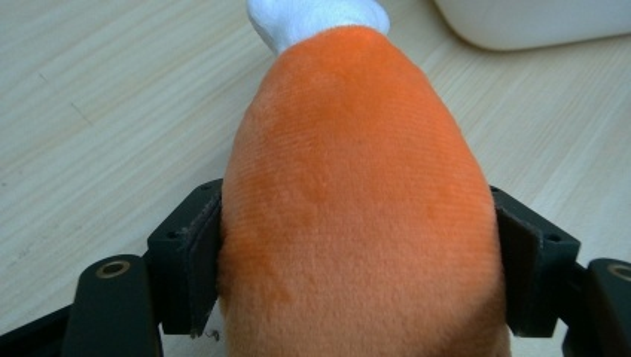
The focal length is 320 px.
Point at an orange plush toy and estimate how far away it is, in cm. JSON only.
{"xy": [360, 264], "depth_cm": 5.9}
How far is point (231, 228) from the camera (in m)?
0.073
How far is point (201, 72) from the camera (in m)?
0.164
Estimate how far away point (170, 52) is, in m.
0.168
